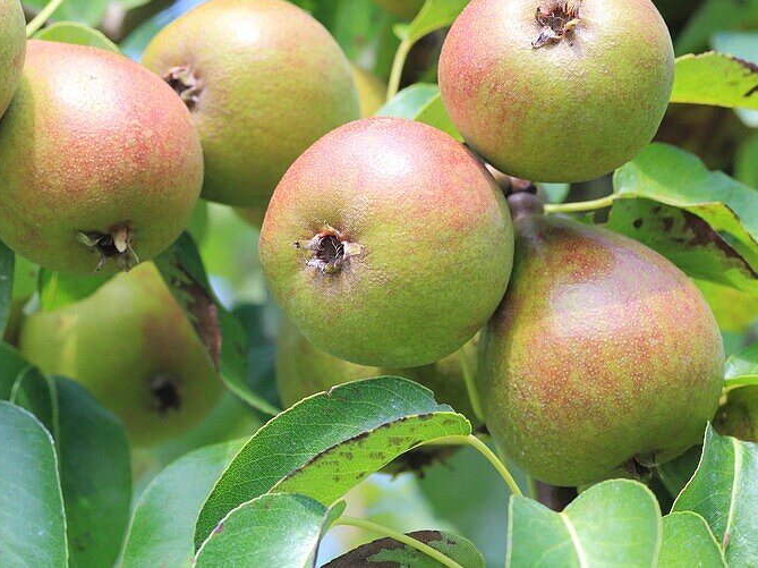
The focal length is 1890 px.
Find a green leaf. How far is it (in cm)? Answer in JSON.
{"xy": [331, 443], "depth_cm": 47.7}
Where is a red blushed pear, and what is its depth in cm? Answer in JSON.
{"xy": [595, 356], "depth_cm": 47.4}
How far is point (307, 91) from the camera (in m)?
0.544
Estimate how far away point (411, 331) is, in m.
0.475
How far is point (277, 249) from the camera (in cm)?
48.8
